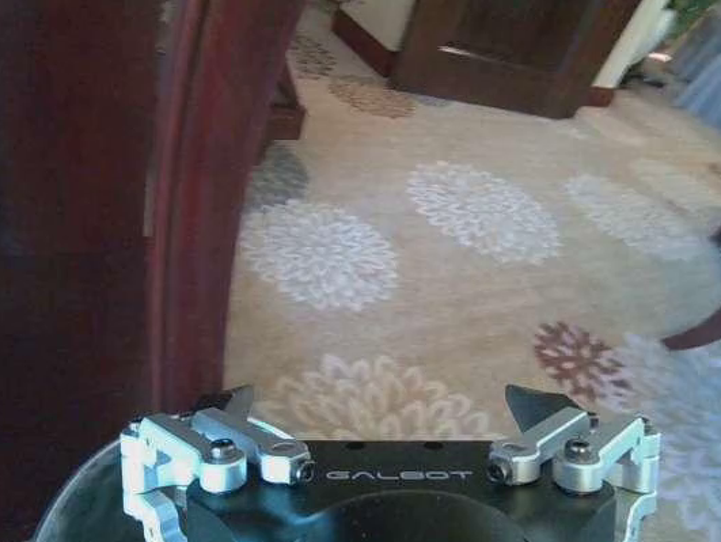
Prompt: How far away does the curved table leg at (205, 174) sit from the point where this was shot?
Response: 38.6 cm

Prompt: Depth reading at point (659, 205)?
Response: 179.3 cm

Prompt: How far is point (178, 386) from where the picture was taken?
Response: 49.7 cm

Prompt: How far does the camera sit from point (405, 101)?
Response: 182.3 cm

Prompt: From the viewpoint of this shot, is point (549, 315) under 200 cm away?
Response: yes

Prompt: Report the depth value at point (618, 29).
Response: 199.3 cm

Prompt: What's the distance from my viewpoint to point (693, 389)?
Response: 109.2 cm

